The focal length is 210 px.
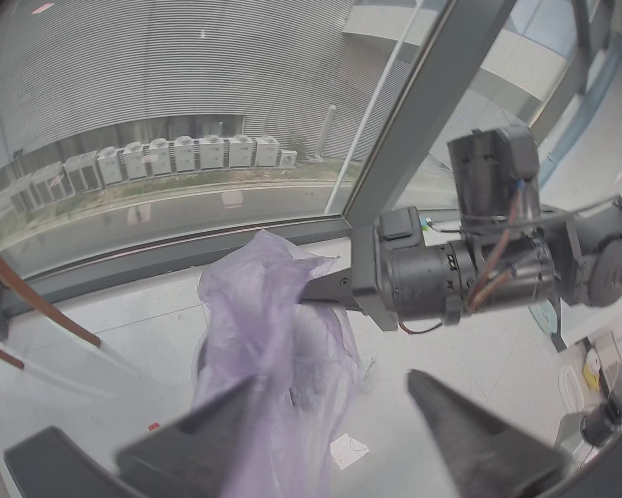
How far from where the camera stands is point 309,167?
0.66 meters

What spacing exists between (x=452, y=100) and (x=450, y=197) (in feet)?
3.30

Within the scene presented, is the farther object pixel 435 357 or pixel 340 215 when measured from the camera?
pixel 340 215

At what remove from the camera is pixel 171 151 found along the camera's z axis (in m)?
0.43

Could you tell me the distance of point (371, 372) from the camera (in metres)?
0.54

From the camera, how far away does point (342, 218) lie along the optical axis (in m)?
0.92

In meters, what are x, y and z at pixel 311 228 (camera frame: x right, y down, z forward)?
(0.000, -0.081, 0.820)

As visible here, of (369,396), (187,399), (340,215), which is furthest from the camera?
(340,215)

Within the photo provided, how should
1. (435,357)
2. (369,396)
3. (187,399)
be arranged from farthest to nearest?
(435,357) > (369,396) > (187,399)

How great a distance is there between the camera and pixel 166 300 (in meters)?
0.54

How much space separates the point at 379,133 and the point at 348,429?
915 mm

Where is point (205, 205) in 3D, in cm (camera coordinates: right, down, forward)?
(-30.9, -13.0, 58.3)

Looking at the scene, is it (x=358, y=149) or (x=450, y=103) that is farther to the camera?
(x=358, y=149)

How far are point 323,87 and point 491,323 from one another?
1.27 m

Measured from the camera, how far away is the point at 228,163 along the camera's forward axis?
1.722ft

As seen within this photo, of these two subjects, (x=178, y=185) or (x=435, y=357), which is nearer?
(x=178, y=185)

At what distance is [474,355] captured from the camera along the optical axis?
0.66 meters

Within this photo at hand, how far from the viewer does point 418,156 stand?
0.59m

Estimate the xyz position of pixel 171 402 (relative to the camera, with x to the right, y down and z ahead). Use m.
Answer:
(-0.345, 0.353, 0.372)

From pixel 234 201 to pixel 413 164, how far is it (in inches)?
22.43

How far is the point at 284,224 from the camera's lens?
2.602ft

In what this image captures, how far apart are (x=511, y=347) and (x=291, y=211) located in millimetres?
1317

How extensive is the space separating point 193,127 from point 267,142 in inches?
7.56
